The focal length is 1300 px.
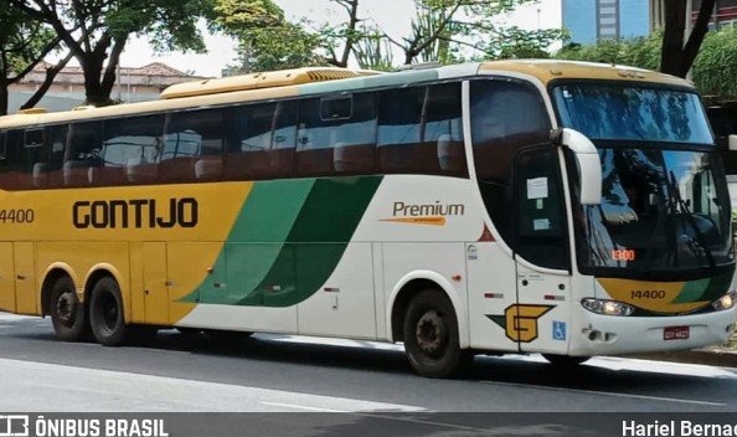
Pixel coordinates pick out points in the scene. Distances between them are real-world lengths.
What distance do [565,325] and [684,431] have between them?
9.12 ft

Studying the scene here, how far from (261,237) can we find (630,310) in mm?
5636

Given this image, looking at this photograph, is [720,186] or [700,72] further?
[700,72]

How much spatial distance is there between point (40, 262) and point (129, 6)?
10189 mm

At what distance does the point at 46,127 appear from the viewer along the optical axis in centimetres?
2081

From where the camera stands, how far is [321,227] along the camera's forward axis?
52.5ft

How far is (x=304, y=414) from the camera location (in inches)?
462

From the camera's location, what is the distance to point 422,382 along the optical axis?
14.1 m

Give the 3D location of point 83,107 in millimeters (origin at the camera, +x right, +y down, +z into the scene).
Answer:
(-4538, -1770, 20794)

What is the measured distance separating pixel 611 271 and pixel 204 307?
6.86 m

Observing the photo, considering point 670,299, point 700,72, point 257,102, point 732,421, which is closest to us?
point 732,421

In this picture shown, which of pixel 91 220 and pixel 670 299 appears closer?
pixel 670 299

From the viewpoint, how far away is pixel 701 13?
18.3m

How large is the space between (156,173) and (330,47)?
299 inches

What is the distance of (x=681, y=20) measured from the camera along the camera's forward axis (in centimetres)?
1780

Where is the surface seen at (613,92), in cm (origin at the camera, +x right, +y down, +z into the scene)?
(257, -132, 1365)

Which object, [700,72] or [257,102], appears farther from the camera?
[700,72]

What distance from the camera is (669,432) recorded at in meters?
10.3

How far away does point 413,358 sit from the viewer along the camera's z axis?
14.7 meters

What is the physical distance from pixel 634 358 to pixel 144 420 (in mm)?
7784

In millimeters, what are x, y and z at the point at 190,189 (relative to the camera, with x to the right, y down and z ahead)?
(-2438, -399, 17860)

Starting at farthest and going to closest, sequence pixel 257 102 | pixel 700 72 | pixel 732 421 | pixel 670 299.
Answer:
pixel 700 72 → pixel 257 102 → pixel 670 299 → pixel 732 421

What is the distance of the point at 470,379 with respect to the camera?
47.4ft
